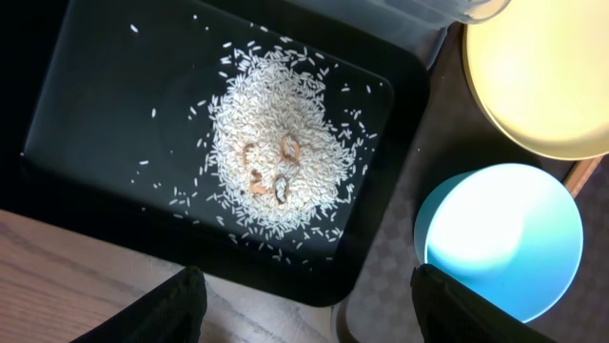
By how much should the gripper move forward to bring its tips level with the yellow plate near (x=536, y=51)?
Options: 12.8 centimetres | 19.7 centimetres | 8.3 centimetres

19.7 centimetres

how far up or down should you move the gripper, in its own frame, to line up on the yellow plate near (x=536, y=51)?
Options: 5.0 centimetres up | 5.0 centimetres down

5.0 centimetres up

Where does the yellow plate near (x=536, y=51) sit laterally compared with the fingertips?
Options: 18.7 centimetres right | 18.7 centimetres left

18.7 centimetres right

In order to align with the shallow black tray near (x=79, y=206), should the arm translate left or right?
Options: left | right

left

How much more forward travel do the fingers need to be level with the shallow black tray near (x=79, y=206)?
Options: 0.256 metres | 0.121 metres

0.121 metres

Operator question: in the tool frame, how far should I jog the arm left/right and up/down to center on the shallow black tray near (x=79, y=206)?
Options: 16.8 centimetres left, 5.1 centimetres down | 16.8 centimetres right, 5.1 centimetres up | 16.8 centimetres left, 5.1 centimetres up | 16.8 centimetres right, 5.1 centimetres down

16.8 centimetres left, 5.1 centimetres down

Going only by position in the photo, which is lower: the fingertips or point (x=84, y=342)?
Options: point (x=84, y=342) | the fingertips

point (x=84, y=342)

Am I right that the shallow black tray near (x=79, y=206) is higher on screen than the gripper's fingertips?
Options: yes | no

yes

